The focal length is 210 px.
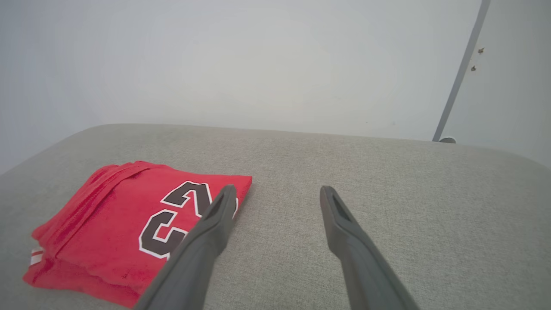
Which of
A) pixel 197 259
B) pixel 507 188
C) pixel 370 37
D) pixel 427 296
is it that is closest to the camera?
pixel 197 259

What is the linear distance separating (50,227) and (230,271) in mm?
223

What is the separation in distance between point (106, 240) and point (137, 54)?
652 mm

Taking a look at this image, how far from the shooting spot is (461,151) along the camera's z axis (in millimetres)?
353

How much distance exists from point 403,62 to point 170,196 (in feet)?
1.740

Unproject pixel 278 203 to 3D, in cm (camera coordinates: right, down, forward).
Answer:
(0.6, 6.0, 27.1)

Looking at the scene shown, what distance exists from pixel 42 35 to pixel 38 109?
1.081 feet

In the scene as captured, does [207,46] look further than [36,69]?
No

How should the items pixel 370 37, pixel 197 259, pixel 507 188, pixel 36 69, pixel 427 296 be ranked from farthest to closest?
1. pixel 36 69
2. pixel 370 37
3. pixel 507 188
4. pixel 427 296
5. pixel 197 259

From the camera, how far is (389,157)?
0.338 meters

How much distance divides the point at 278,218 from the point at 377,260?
0.631ft

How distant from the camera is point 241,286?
20.0 centimetres

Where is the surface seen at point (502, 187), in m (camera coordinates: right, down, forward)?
(0.310, 0.042, 0.275)

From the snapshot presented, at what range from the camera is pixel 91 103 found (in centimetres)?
84.2

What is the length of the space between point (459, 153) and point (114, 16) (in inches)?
36.15

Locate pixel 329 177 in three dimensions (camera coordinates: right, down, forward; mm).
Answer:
(79, 31, 304)

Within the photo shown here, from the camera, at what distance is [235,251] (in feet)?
0.742

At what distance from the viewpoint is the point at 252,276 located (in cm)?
20.6

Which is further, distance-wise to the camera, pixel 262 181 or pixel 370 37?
pixel 370 37

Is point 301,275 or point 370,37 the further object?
point 370,37

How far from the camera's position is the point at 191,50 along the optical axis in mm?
600

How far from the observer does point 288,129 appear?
0.650 m

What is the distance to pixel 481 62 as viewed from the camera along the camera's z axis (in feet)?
1.607
